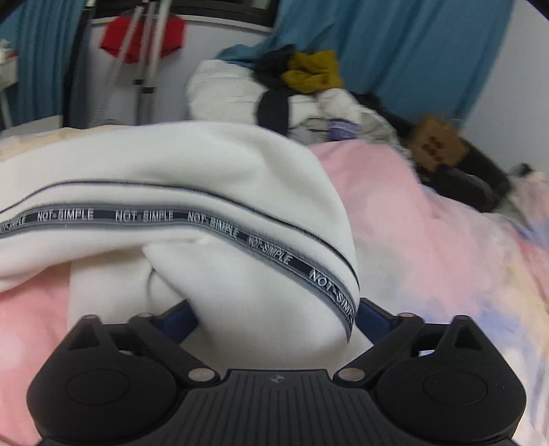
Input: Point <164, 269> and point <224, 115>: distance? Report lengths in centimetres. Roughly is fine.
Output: 73 cm.
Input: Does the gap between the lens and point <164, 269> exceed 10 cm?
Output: Yes.
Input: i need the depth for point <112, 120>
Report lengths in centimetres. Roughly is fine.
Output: 107 cm.
